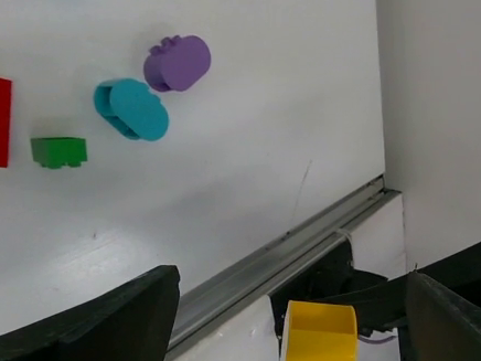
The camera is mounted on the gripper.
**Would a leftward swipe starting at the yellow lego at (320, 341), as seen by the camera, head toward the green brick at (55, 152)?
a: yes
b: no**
a

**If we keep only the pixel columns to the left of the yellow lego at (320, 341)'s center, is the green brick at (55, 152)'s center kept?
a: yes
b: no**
a

